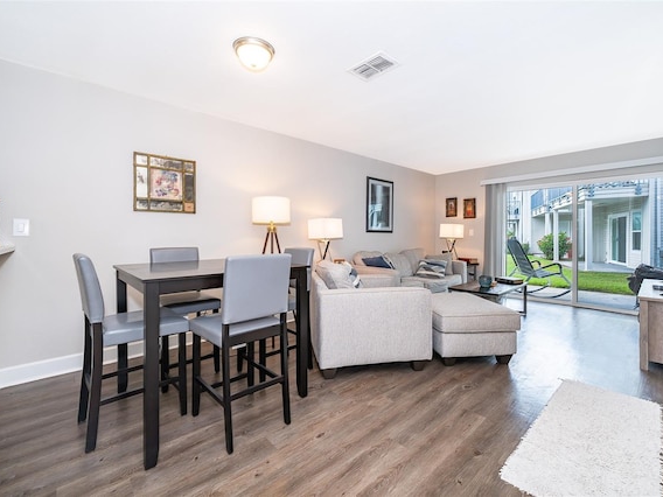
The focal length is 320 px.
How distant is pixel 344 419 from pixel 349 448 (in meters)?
0.27

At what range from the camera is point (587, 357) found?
287 centimetres

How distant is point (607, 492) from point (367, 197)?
14.0 feet

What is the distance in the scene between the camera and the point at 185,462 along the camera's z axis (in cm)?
157

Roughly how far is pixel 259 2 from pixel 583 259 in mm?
5546

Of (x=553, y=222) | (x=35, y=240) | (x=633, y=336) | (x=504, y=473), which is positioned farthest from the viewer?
(x=553, y=222)

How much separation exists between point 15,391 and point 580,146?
264 inches

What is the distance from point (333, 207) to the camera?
4.62 meters

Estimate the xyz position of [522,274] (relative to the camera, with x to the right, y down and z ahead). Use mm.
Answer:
(3357, 461, 5594)

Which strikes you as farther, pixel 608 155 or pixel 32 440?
pixel 608 155

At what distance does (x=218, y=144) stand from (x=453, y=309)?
2.87 meters

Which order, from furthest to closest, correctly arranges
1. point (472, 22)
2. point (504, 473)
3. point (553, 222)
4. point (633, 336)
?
point (553, 222) > point (633, 336) > point (472, 22) > point (504, 473)

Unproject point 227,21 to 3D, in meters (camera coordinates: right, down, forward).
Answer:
(-0.63, -1.37, 1.92)

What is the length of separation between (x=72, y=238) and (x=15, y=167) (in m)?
0.62

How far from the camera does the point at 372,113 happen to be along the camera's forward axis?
11.0ft

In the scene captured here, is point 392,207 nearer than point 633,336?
No

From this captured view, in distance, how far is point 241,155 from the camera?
142 inches

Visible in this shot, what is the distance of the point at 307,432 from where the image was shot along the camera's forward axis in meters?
1.81

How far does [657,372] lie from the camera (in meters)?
2.56

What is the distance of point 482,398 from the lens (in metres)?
2.18

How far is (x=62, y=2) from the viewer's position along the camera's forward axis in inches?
70.6

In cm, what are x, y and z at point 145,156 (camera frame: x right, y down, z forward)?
(-171, -84, 295)

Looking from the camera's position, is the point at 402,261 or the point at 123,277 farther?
the point at 402,261
